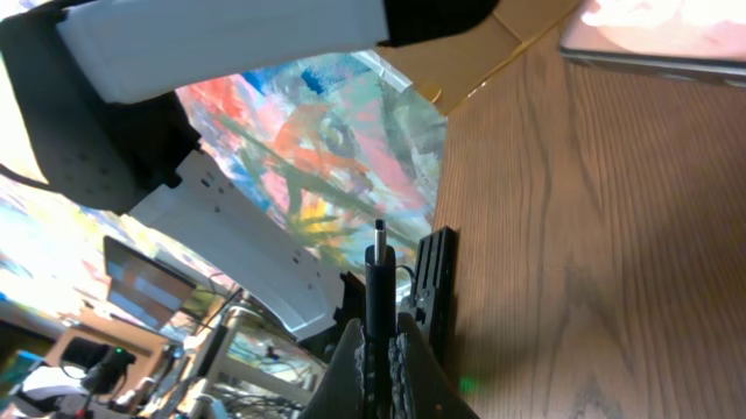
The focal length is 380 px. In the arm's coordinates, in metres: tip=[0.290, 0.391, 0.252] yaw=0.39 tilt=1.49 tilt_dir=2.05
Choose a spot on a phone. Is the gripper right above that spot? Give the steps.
Phone: pixel (669, 38)
Spot straight below the gripper: (368, 346)
Offset right in the picture: about 0.093 m
Offset up in the picture: about 0.023 m
Picture right, in the arm's axes = (cos(yaw), sin(yaw)) = (cos(0.39), sin(0.39)) = (0.925, 0.380)
Picture up, in the arm's axes = (-sin(yaw), cos(yaw)) = (-0.380, 0.925)
Move = offset right * picture right + offset up * picture up = 0.093 * (0.925, 0.380) + 0.023 * (-0.380, 0.925) = (0.077, 0.057) m
Goal = tip + move = (0.290, 0.391) + (0.077, 0.057) = (0.367, 0.448) m
Length of the move = sqrt(0.077^2 + 0.057^2) = 0.096 m
Lined up (within 0.02 m)? 0.096 >= 0.02, so no
